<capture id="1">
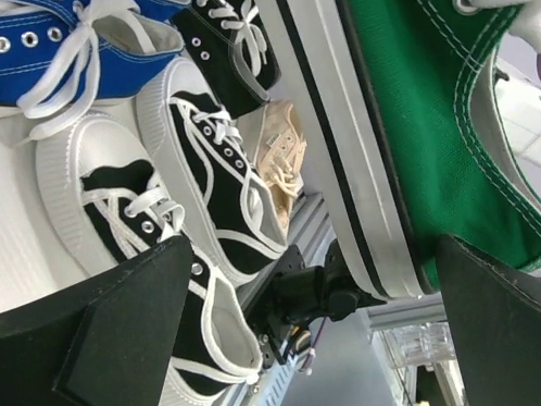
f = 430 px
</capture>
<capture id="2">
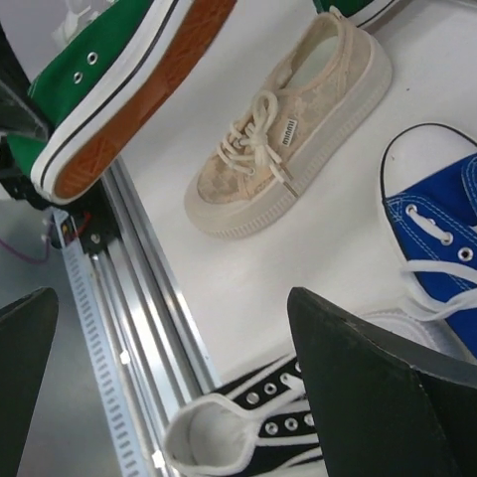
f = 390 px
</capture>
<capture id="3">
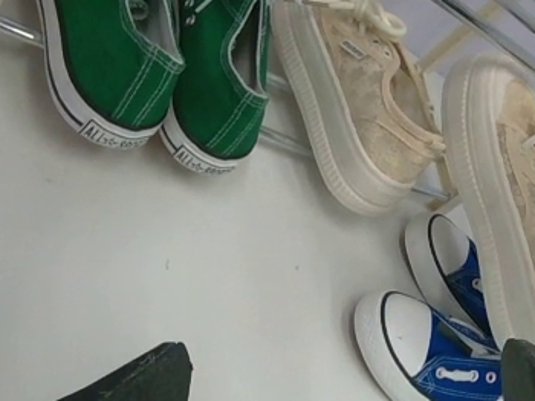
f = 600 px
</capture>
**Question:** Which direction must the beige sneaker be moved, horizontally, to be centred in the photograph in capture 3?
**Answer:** left

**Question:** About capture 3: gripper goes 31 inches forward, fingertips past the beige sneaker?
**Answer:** yes

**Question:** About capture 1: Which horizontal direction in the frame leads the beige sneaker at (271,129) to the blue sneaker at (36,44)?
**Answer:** left

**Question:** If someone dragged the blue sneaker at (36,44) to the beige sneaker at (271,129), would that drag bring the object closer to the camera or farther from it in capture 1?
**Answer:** farther

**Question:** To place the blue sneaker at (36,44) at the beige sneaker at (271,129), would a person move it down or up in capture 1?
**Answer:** down

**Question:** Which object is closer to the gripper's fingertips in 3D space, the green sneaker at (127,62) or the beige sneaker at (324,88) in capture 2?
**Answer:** green sneaker

